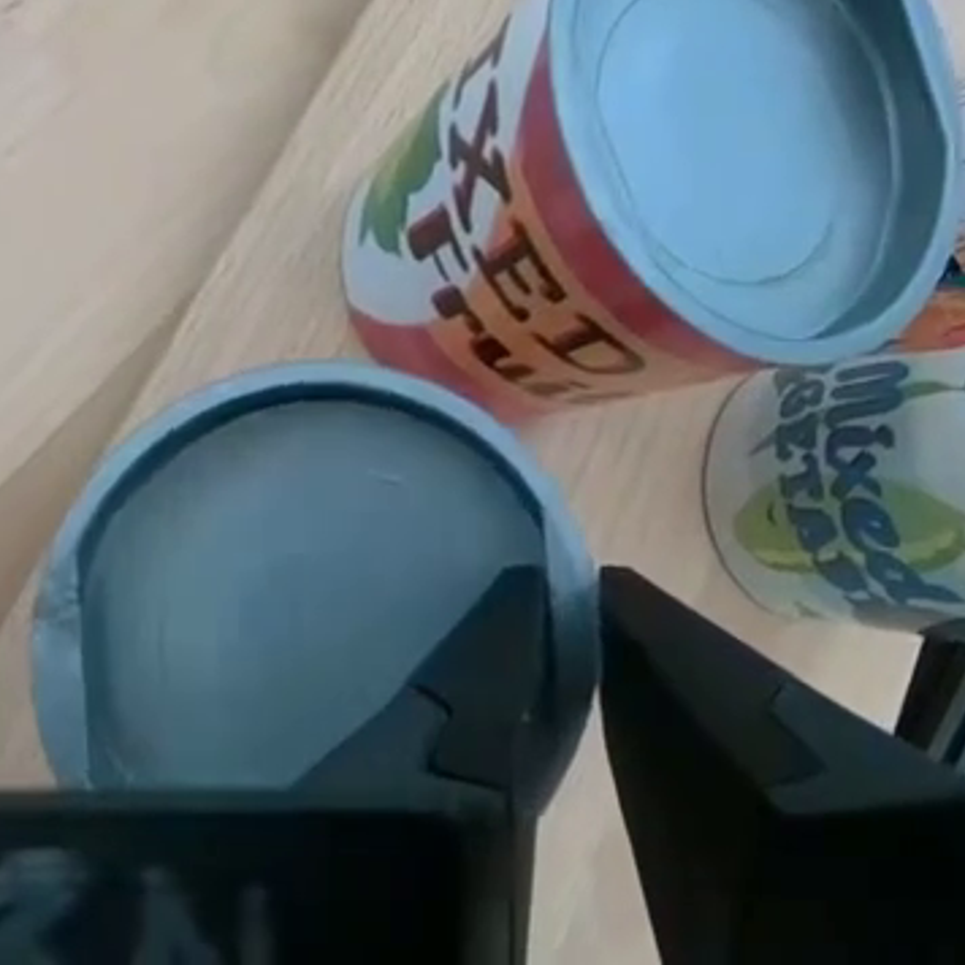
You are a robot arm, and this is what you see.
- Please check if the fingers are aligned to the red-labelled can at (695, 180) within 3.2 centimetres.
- nope
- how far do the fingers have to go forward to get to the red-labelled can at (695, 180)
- about 0.020 metres
